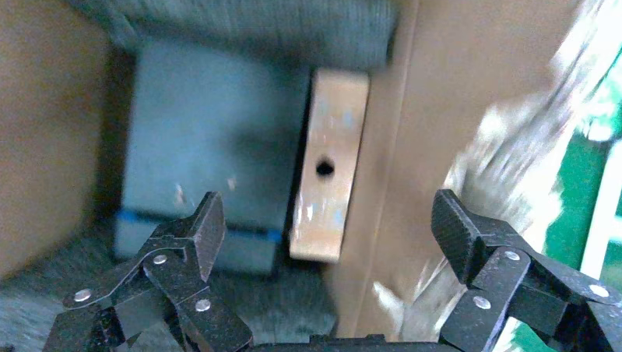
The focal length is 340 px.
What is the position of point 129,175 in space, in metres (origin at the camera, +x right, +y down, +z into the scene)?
(-0.155, 0.000, 0.287)

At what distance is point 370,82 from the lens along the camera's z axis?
0.981ft

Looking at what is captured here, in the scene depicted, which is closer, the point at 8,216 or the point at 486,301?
the point at 486,301

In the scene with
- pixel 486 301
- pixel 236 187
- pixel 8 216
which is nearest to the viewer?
pixel 486 301

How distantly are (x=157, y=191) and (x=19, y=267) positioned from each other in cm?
10.6

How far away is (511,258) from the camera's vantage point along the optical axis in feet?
0.320

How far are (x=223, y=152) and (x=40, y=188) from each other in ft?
0.436

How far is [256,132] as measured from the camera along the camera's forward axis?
0.971ft

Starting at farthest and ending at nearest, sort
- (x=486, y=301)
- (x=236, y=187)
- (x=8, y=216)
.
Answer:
(x=236, y=187) → (x=8, y=216) → (x=486, y=301)

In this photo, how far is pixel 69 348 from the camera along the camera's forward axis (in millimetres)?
71

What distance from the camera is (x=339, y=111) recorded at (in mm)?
299

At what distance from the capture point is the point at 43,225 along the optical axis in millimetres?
245

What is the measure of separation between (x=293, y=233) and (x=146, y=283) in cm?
22.7

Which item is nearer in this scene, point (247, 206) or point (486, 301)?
point (486, 301)

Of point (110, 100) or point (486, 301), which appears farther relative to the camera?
point (110, 100)

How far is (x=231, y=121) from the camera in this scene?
29.1 cm

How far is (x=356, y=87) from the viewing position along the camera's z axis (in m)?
0.297

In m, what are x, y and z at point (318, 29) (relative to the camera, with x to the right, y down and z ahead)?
(0.005, -0.108, 0.251)

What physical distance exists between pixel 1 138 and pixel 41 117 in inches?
1.27

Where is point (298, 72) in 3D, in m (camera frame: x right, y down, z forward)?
(-0.011, -0.088, 0.292)

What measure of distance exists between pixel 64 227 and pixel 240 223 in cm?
13.9

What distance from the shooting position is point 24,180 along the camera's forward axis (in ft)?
0.735

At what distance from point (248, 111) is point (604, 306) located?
0.259 m
